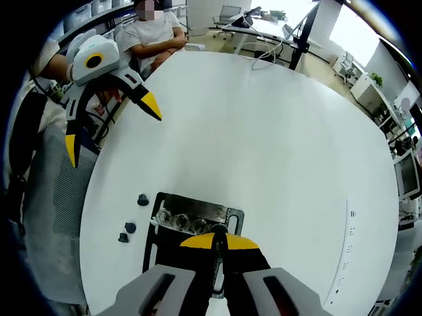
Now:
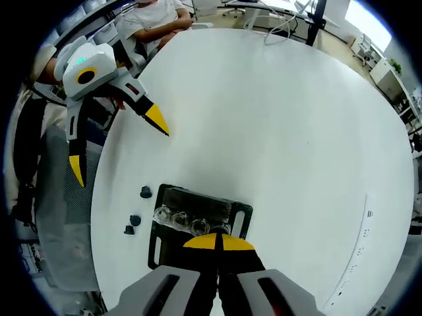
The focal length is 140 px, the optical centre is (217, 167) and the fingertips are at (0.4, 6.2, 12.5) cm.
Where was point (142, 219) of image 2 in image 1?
[138, 226]
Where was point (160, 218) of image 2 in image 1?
[161, 220]
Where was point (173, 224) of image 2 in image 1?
[174, 226]
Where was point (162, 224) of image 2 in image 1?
[163, 225]
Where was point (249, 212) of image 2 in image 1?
[241, 216]
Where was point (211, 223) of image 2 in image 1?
[210, 222]
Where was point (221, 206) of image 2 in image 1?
[218, 208]
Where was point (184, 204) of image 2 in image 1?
[183, 207]
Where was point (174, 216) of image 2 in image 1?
[175, 217]
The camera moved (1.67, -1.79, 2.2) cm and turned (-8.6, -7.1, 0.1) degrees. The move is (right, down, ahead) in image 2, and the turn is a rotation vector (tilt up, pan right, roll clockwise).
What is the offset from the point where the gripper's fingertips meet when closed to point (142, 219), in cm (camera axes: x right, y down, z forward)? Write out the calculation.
In image 1: (138, 226)
Lens distortion: too large to triangulate
Depth ≈ 19.4 cm
Right of the camera ≈ -12.2 cm
Down from the camera ≈ 8.4 cm
Offset = (right, down, depth) - fingertips = (-12.2, 8.4, 19.4) - (0.4, 6.2, 12.5) = (-12.6, 2.2, 6.9) cm
Is that point where the fingertips would close? no
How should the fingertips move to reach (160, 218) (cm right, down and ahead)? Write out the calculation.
In image 1: (161, 220)
Lens distortion: large, but it has little effect on this depth
Corrected for the turn = (161, 220) rotated by (8.6, 7.1, -0.1) degrees = (182, 196)
Shift in x = 182 - 160 = 22 px
Pixels from centre = 182 - 217 = -35 px
Depth = (focal length · move right - pixels from centre · move ahead) / shift = (140 · 1.67 - (-35) · 2.2) / 22 = (233.8 - (-77)) / 22 = 310.8 / 22 = 14.1 cm
Right of the camera ≈ -6.4 cm
Down from the camera ≈ 5.7 cm
Offset = (right, down, depth) - fingertips = (-6.4, 5.7, 14.1) - (0.4, 6.2, 12.5) = (-6.8, -0.5, 1.6) cm
Is that point where the fingertips would close? no
